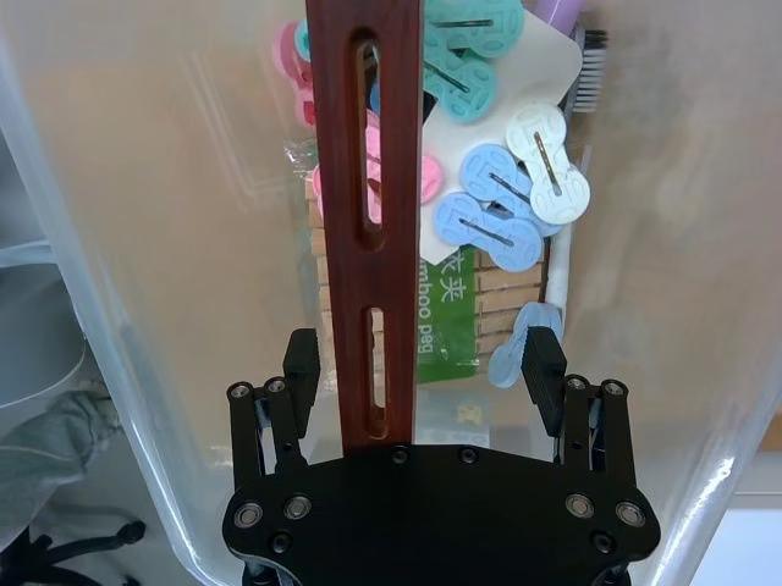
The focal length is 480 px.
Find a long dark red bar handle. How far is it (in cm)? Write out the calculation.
Pixel: (373, 263)
Edges: (325, 226), (418, 219)
Apparent size = sqrt((418 - 325)^2 + (226 - 219)^2) = 93 px
True size: about 1.8 cm
Depth = focal length * true size / apparent size = 480 * 1.8 / 93 = 9.3 cm
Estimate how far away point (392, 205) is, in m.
0.092
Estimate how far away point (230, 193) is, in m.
0.288
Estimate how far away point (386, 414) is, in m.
0.127
